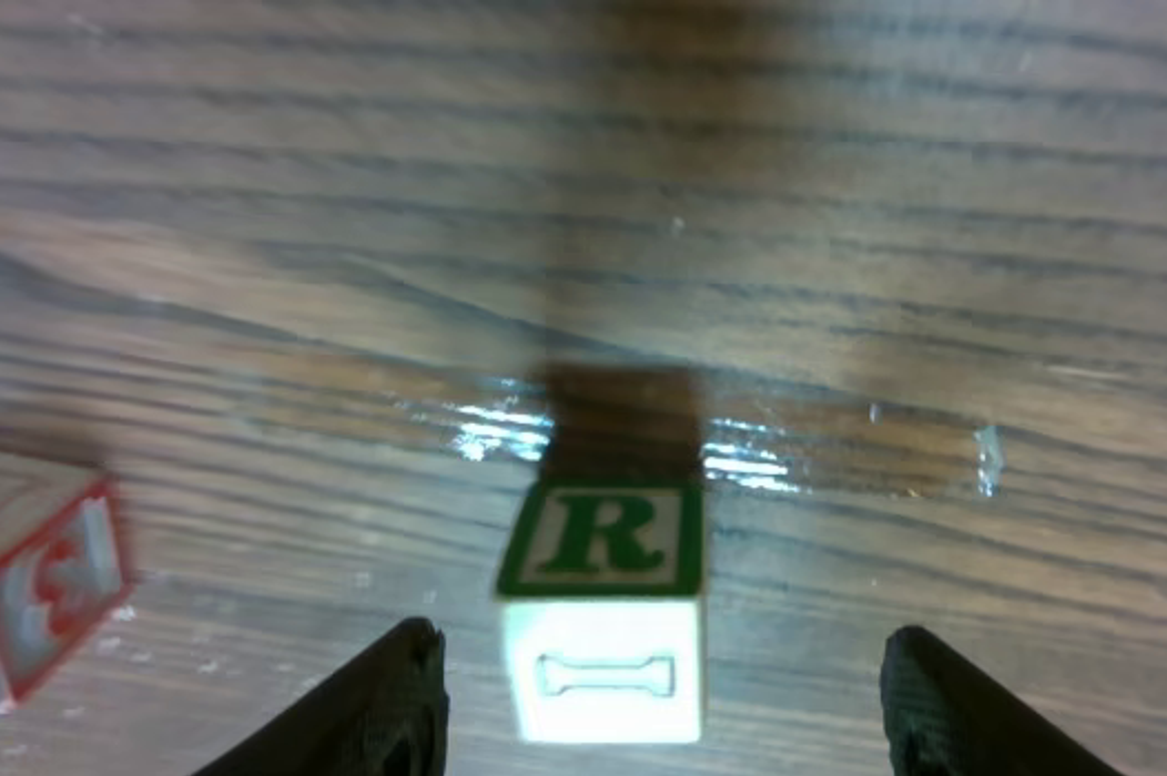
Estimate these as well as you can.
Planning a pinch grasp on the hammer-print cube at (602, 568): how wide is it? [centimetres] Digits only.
2.7
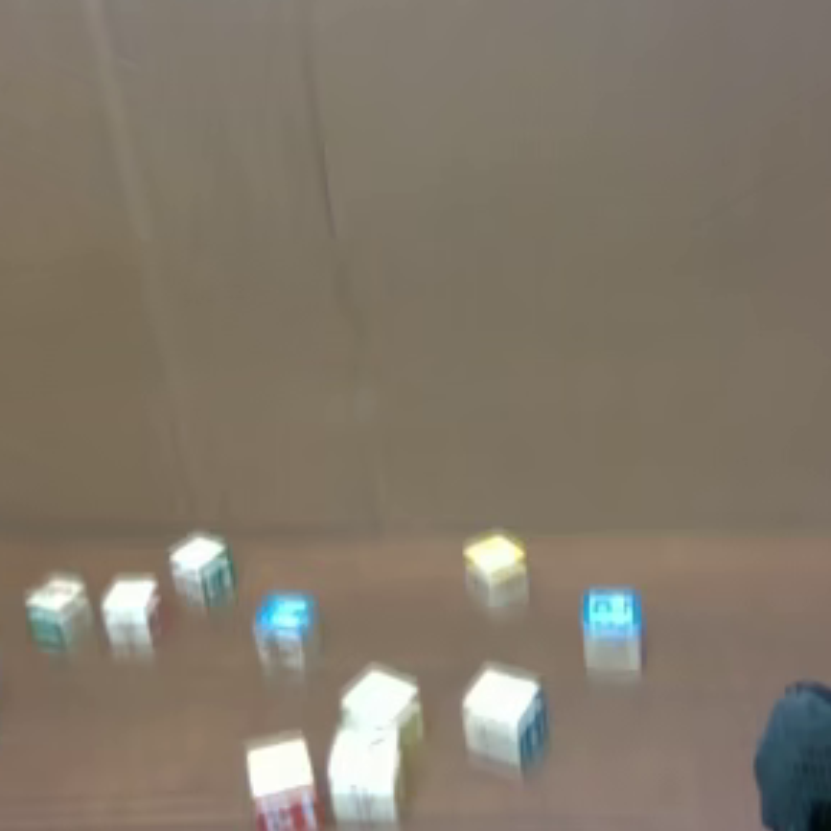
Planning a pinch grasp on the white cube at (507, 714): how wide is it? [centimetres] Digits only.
4.0
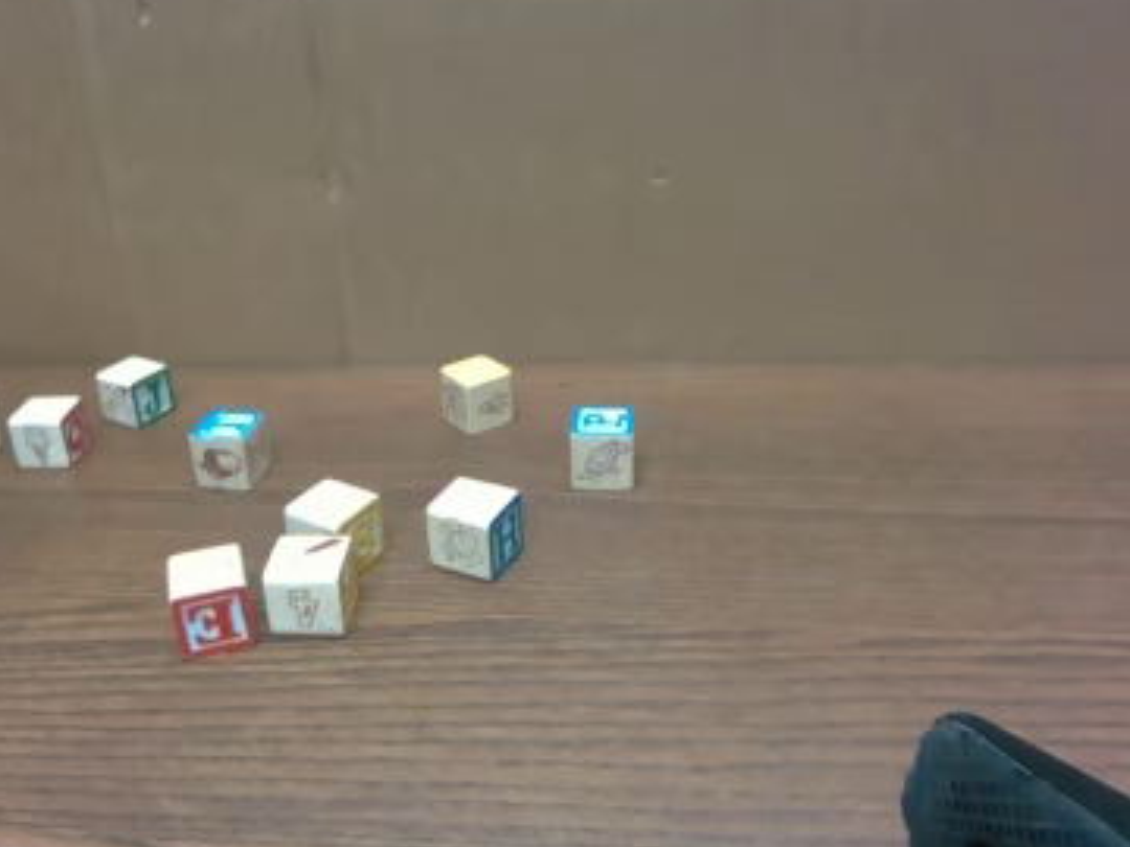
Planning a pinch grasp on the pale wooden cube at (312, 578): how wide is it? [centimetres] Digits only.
3.7
